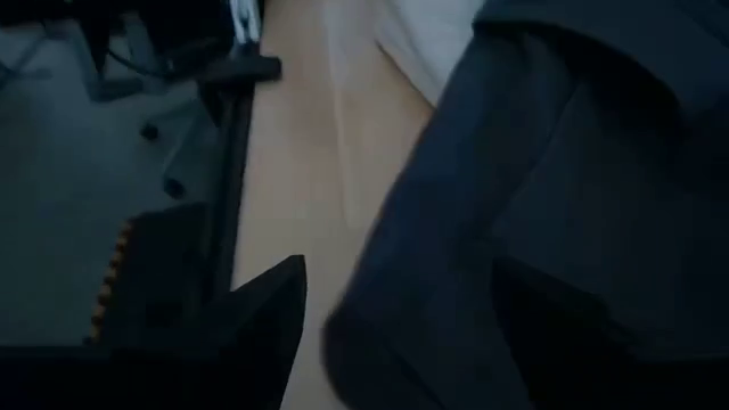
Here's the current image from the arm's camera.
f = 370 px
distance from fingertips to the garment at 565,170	13 centimeters.
